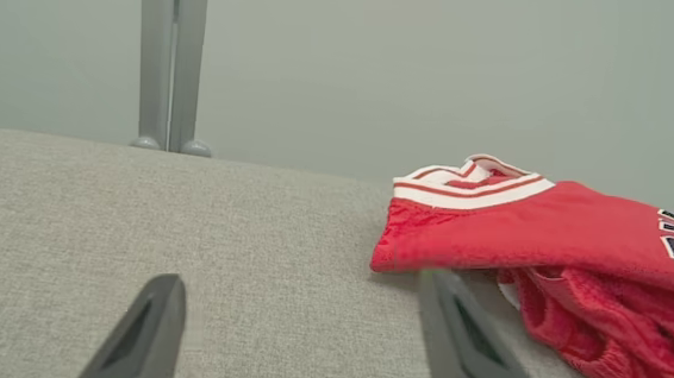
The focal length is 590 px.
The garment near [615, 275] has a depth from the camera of 0.295 m.
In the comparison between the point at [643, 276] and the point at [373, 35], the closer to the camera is the point at [643, 276].
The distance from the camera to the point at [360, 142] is 0.799 m.
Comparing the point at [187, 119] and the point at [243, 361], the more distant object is the point at [187, 119].
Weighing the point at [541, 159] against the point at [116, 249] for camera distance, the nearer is the point at [116, 249].
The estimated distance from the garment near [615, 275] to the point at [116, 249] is 0.254 m.
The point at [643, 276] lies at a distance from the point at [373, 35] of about 0.517 m.
